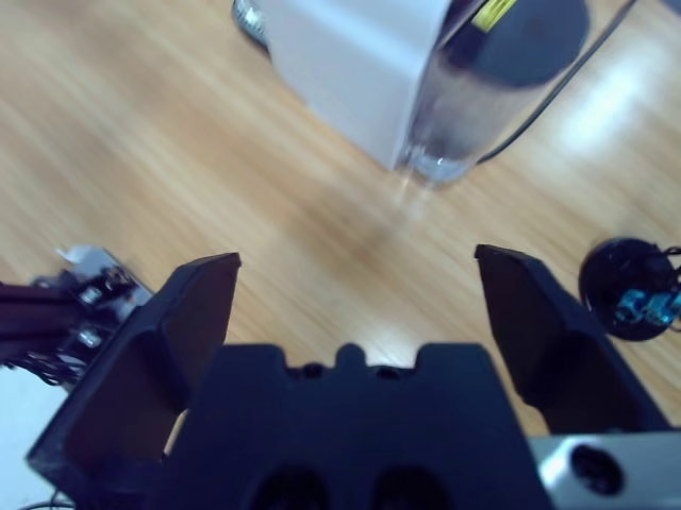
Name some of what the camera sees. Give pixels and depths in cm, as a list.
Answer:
- white coffee machine (355, 75): 25.6 cm

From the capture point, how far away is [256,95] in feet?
1.210

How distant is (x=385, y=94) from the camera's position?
24.7 centimetres

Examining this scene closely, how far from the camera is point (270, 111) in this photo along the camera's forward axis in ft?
1.202

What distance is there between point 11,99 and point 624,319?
2.437 ft

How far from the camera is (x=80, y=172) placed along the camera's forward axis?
0.357 meters

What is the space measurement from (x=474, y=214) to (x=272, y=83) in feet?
0.912

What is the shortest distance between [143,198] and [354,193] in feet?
0.779

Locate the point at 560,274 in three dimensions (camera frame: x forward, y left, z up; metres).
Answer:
(0.343, -0.229, -0.005)

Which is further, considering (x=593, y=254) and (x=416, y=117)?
(x=593, y=254)

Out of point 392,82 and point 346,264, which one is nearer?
point 392,82

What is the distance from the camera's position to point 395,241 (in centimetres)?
34.7

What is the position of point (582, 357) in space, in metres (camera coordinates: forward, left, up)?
(0.071, -0.053, -0.020)

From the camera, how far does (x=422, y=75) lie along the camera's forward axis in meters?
0.215

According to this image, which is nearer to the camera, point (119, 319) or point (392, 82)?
point (392, 82)

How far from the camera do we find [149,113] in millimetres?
366

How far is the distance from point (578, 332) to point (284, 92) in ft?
1.287

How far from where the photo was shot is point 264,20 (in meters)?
0.289
